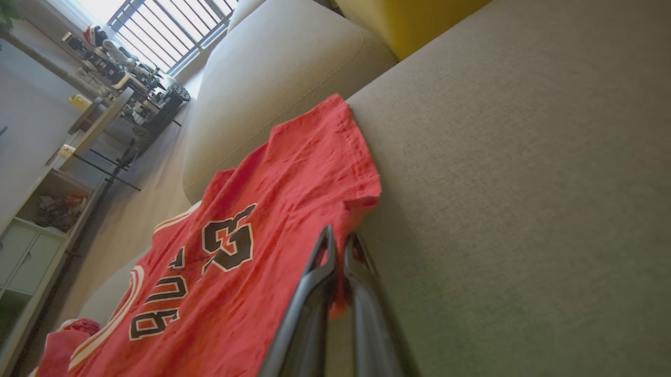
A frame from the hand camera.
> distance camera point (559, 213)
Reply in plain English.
From where the picture was taken, point (559, 213) is about 13.7 cm away.
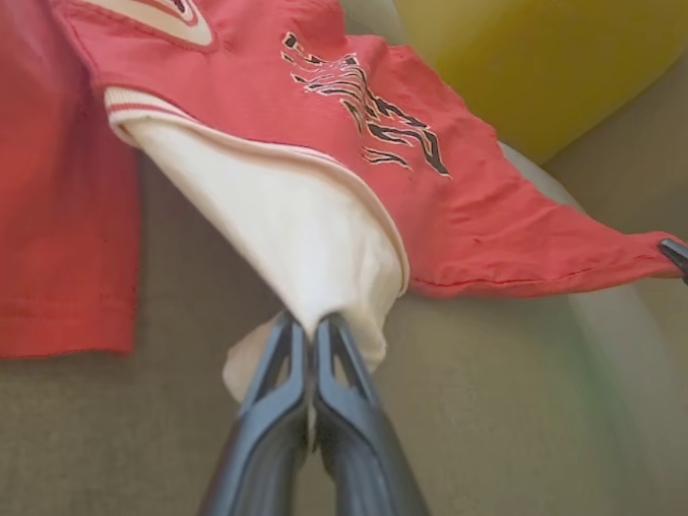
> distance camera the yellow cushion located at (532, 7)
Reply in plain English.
From where the picture was taken, the yellow cushion located at (532, 7) is about 70.2 cm away.
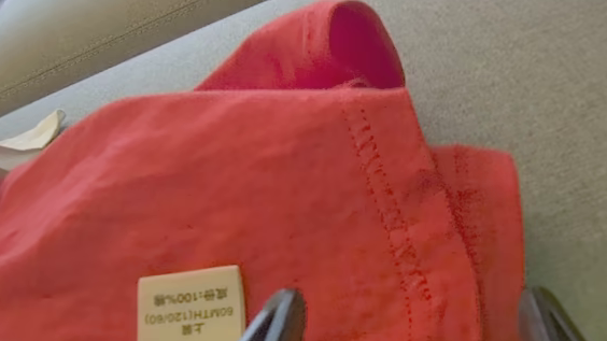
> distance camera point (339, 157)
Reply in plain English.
From where the picture was taken, point (339, 157) is about 12.5 cm away.
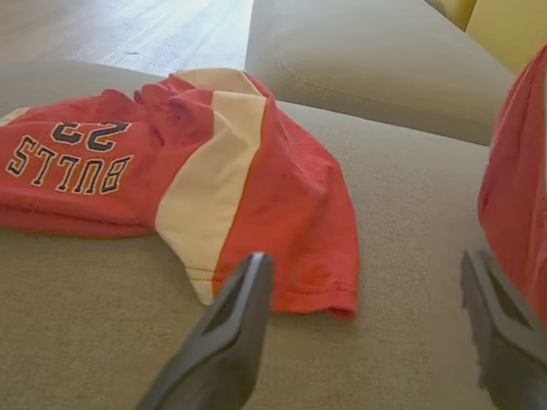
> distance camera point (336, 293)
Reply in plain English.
From where the picture was taken, point (336, 293) is about 25.3 cm away.
